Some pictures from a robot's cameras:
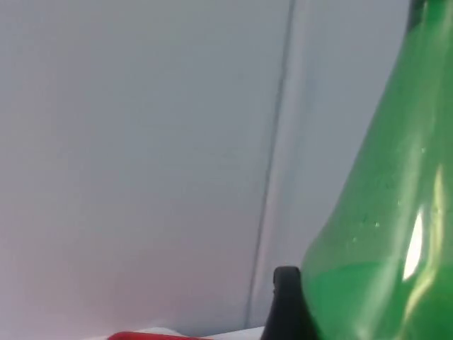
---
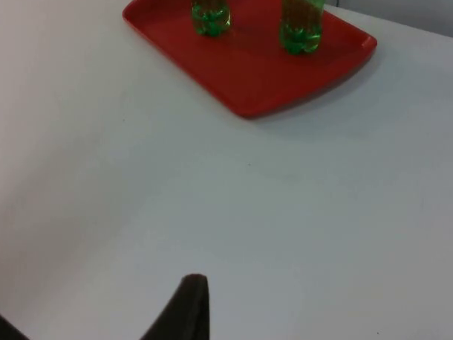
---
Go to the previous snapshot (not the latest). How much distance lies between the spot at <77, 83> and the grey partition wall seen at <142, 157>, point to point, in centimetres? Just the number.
9.9

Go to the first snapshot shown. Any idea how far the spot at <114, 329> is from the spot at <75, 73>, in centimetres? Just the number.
34.8

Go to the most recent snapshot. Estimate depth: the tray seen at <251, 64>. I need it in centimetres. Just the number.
66.8

